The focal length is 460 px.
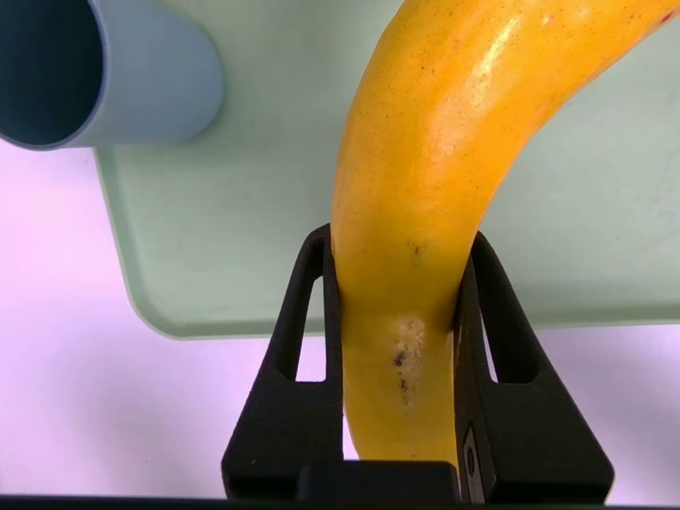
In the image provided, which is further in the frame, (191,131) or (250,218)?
(250,218)

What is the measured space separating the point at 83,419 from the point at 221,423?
0.12 metres

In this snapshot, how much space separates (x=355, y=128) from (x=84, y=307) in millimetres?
316

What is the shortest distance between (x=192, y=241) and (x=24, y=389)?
0.687 ft

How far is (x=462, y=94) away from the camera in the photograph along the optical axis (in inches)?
3.04

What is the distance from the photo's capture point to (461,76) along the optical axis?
0.08 meters

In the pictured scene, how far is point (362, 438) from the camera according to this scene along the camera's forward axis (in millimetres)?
123

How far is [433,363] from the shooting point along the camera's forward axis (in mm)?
107

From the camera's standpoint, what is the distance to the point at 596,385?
256 mm

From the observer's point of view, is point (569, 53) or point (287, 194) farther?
point (287, 194)

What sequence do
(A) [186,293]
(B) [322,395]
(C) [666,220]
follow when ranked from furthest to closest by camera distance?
(A) [186,293] > (C) [666,220] > (B) [322,395]

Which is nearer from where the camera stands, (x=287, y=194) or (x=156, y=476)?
(x=287, y=194)

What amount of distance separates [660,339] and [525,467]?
232mm

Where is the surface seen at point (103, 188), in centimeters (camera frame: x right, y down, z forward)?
(-15.5, -4.4, 30.4)

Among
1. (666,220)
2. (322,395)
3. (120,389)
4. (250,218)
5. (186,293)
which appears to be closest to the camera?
(322,395)

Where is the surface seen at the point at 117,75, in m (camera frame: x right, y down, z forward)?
(-0.083, -0.067, 0.172)

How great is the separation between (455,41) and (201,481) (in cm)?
36.1

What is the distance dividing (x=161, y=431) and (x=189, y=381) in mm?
52

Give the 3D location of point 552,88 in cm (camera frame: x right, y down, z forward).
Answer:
(3.8, -2.9, 8.0)

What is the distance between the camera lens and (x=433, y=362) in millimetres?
107

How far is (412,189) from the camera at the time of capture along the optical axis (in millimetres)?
86

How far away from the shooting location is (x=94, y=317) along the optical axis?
336 millimetres

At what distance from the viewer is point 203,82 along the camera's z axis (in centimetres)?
24.0
